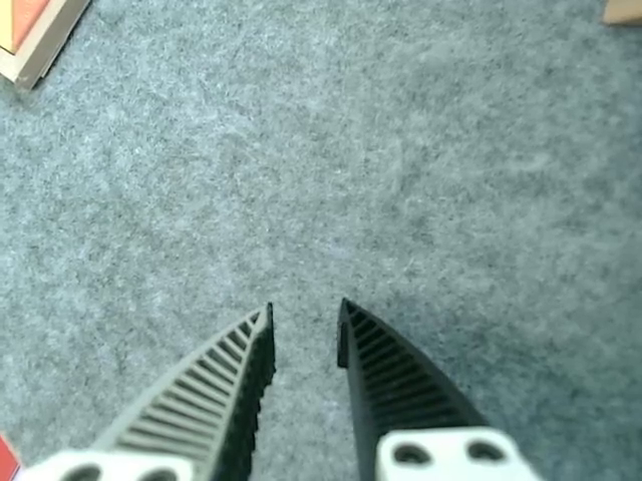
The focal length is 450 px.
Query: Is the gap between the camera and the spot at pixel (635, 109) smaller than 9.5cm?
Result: No.
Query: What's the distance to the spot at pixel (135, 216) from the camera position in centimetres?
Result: ~18.3cm.
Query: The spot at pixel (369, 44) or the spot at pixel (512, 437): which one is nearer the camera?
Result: The spot at pixel (512, 437).
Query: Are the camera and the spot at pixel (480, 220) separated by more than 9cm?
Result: Yes.
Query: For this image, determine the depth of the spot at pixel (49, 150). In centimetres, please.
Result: ~20.1cm.
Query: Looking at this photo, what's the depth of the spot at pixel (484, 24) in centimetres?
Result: ~15.6cm.
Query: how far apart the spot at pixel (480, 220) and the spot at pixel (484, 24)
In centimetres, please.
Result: ~6.9cm.
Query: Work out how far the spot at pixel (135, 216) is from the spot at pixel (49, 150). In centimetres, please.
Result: ~5.8cm.
